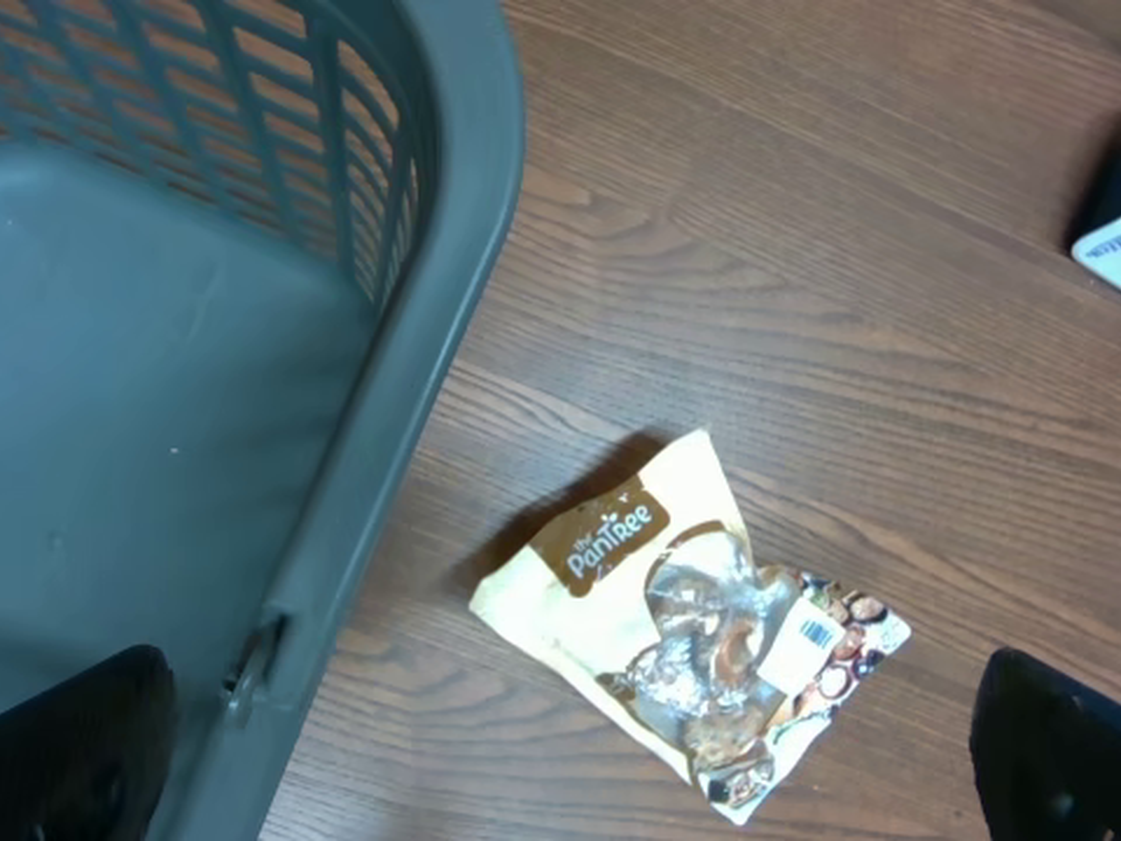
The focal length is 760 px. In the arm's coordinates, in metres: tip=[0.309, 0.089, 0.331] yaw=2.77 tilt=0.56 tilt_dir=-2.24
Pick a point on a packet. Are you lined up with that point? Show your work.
Packet: pixel (718, 650)
Going straight down, the gripper lands at: (451, 527)
Offset right in the picture ≈ 0.145 m
Offset up in the picture ≈ -0.066 m
Picture right, in the arm's axes = (cos(yaw), sin(yaw)) = (cos(2.77), sin(2.77)) = (-0.932, 0.363)
Picture up, in the arm's axes = (-sin(yaw), cos(yaw)) = (-0.363, -0.932)
Move = offset right × picture right + offset up × picture up = 0.145 × (-0.932, 0.363) + (-0.066) × (-0.363, -0.932) = (-0.111, 0.114) m
New position = tip + move = (0.309, 0.089) + (-0.111, 0.114) = (0.198, 0.203) m
Length of the move = √((-0.111)² + 0.114²) = 0.159 m
Lined up (within 0.02 m)? 0.159 ≥ 0.02, so no
